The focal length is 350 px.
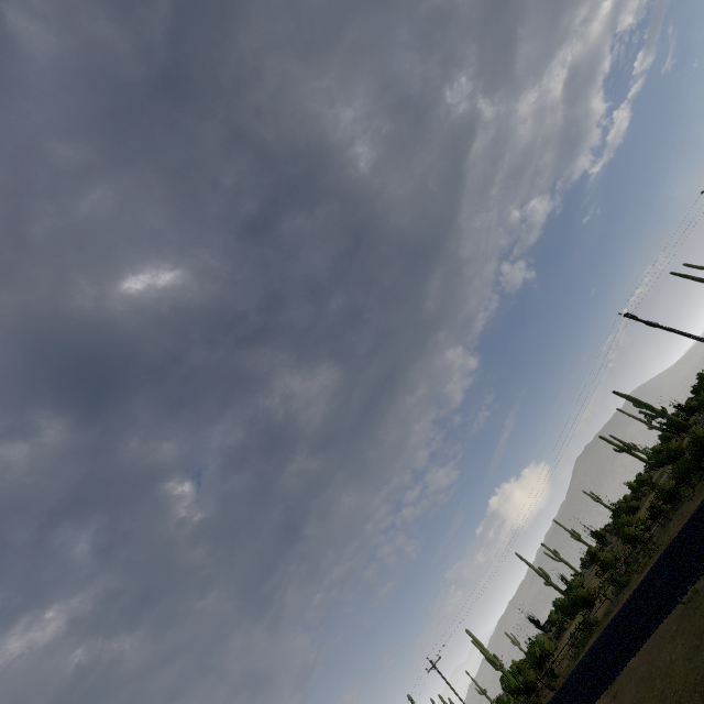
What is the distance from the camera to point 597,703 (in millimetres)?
15703

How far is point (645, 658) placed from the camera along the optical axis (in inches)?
542

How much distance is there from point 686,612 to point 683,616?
21cm

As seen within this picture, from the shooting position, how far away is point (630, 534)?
30.5 m

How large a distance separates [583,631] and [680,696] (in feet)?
80.1

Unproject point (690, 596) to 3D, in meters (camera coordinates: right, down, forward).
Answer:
(12.72, 9.20, 13.23)

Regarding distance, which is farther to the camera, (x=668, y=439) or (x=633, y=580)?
(x=668, y=439)

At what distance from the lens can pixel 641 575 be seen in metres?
22.2

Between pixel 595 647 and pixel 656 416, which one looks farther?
pixel 656 416

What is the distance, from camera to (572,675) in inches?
915

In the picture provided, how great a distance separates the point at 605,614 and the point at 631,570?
3758 mm

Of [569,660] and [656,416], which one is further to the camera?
[656,416]

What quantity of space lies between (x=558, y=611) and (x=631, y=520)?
30485mm

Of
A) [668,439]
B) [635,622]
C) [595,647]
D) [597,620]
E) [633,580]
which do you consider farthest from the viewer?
[668,439]

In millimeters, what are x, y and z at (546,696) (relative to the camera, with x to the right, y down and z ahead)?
(15314, 27202, 27766)

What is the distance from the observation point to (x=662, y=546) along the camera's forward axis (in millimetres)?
21547

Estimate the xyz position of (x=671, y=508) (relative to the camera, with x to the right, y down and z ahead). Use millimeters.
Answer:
(22426, 11001, 24703)

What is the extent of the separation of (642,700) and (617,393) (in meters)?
43.3

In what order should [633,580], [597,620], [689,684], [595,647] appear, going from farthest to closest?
[597,620]
[633,580]
[595,647]
[689,684]

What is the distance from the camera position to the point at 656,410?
43844 millimetres

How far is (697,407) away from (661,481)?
10610 millimetres

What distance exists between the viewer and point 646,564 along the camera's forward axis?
22703mm

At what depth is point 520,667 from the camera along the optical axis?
1994 inches
